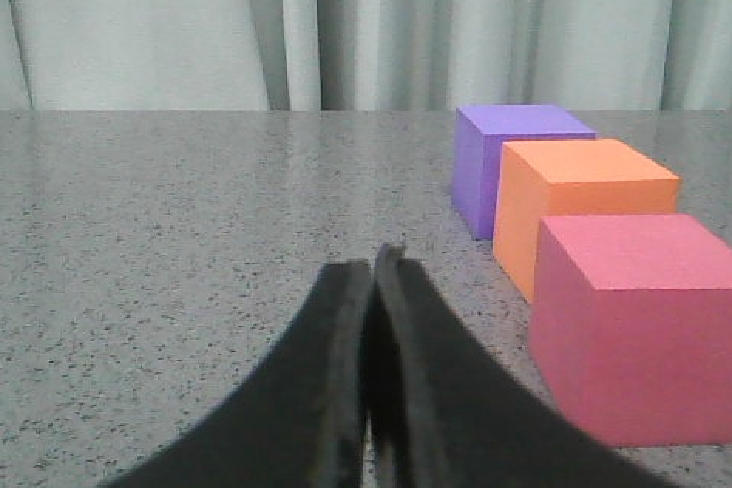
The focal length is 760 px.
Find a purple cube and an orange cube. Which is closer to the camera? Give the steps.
Purple cube: at (485, 127), depth ≈ 40.5 cm
Orange cube: at (564, 176), depth ≈ 32.4 cm
Depths: 32.4 < 40.5
Closer to the camera: orange cube
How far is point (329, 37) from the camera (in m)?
0.664
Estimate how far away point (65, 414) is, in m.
0.264
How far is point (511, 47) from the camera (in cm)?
66.9
